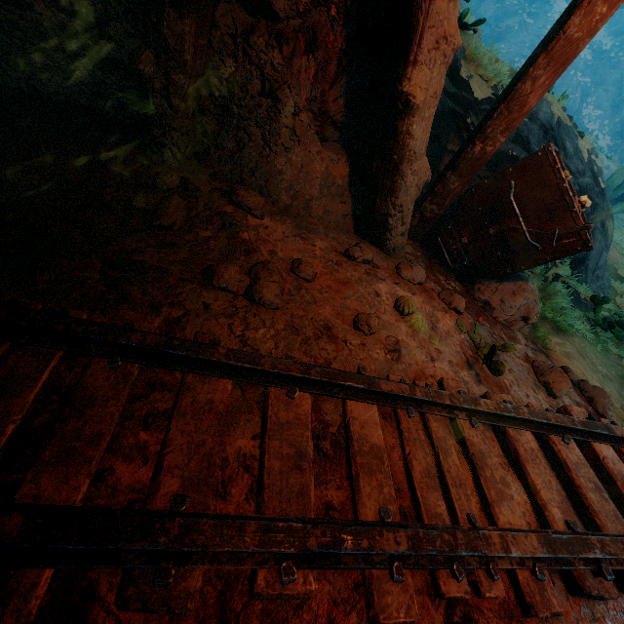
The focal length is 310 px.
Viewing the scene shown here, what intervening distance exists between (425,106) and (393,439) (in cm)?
226

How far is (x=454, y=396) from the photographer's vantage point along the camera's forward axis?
6.29ft

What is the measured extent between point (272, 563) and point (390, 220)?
259 centimetres

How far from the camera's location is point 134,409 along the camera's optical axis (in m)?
1.33

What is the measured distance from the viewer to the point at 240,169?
2631 mm

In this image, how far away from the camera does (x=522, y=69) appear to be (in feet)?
8.28

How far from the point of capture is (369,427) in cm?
164

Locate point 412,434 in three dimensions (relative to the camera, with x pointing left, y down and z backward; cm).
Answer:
(-56, 67, -172)

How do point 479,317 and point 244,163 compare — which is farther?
point 479,317

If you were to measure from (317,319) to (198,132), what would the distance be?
1930 millimetres

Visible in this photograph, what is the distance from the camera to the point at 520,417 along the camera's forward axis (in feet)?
6.64

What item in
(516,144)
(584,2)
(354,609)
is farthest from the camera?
(516,144)

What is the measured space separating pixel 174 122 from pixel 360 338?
6.72 ft

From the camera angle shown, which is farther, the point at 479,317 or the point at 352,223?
the point at 352,223

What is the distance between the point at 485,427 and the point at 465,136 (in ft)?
11.8

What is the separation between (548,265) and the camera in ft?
16.9

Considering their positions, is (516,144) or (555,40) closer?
(555,40)

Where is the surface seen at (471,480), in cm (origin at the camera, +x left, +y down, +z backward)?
(-88, 93, -173)

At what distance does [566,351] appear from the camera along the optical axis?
401 centimetres

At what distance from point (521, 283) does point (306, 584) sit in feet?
11.4

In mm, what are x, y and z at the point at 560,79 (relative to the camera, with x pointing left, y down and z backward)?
(-28109, -26342, -35344)

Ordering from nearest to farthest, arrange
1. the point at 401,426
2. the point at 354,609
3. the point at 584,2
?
the point at 354,609, the point at 401,426, the point at 584,2

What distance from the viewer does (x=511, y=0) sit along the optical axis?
123 feet
